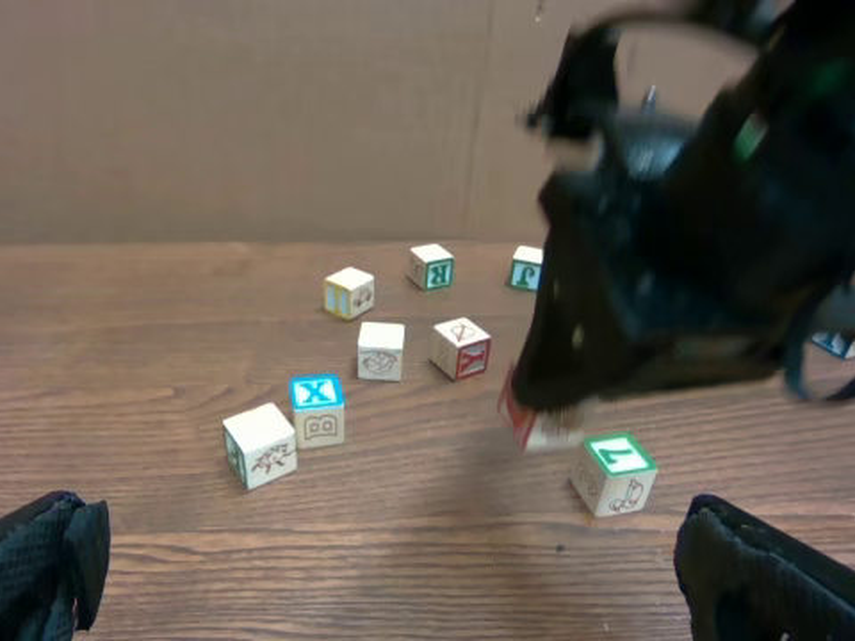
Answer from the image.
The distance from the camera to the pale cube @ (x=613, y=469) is 30 cm.
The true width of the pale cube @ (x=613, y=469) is 4 cm.
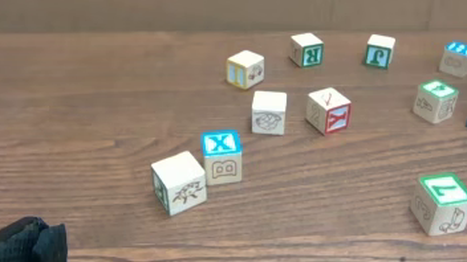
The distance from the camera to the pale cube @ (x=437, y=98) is 42 cm.
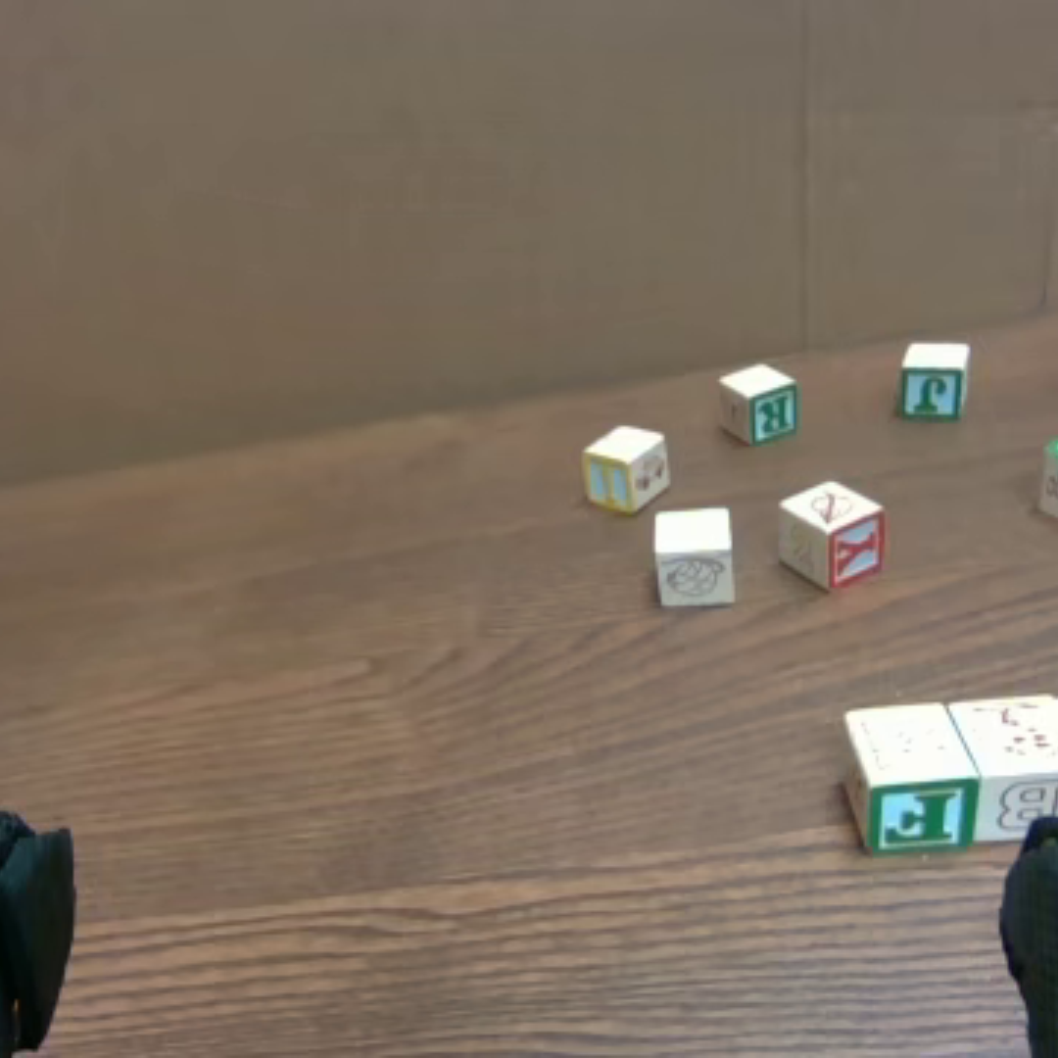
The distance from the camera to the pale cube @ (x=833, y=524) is 38 cm.
